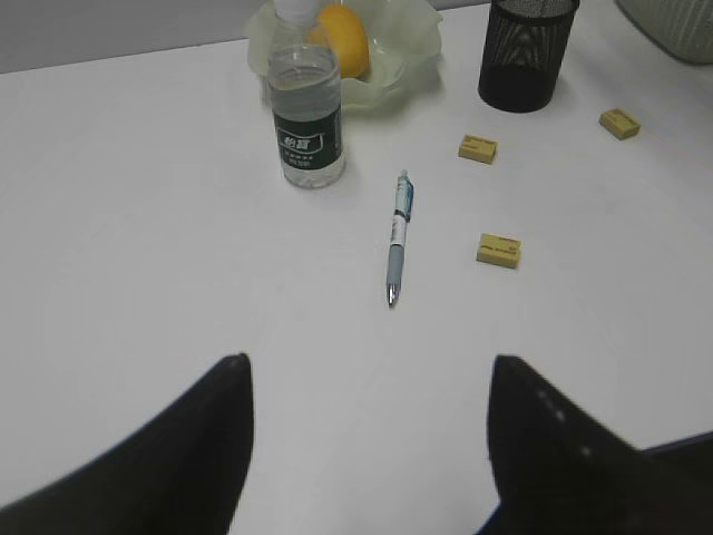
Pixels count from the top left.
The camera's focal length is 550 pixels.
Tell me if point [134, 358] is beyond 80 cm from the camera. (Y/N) N
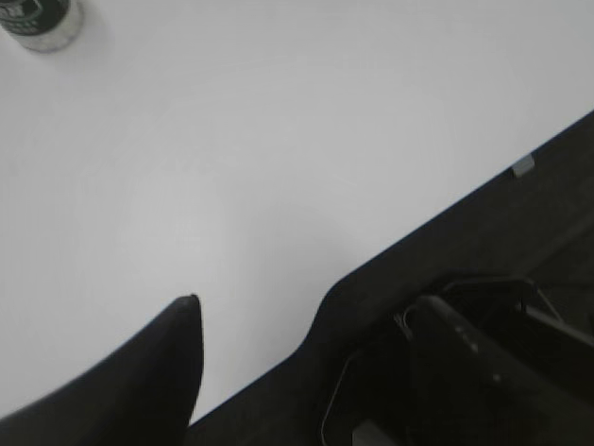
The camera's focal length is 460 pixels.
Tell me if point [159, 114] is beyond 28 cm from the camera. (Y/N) Y
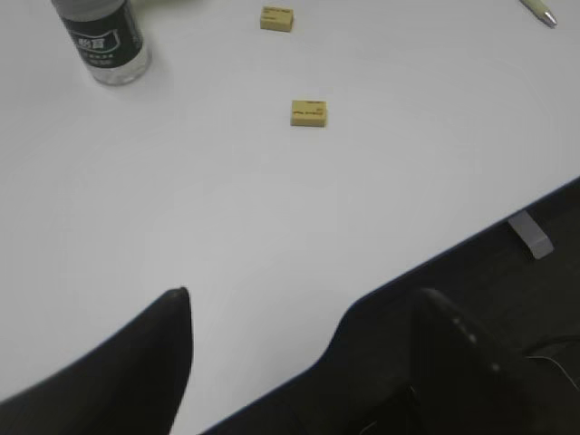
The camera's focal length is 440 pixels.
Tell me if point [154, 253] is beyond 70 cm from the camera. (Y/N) N
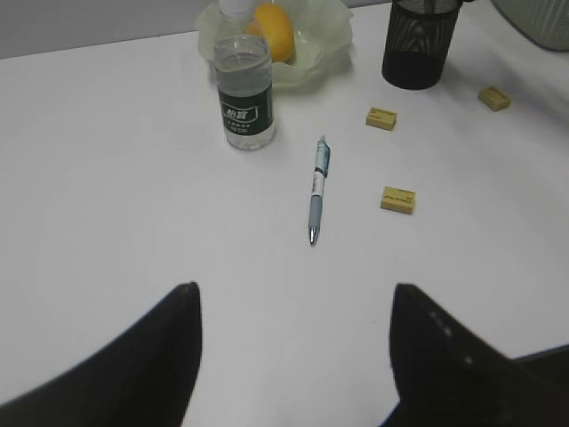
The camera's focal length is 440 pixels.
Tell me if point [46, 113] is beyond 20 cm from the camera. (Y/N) Y
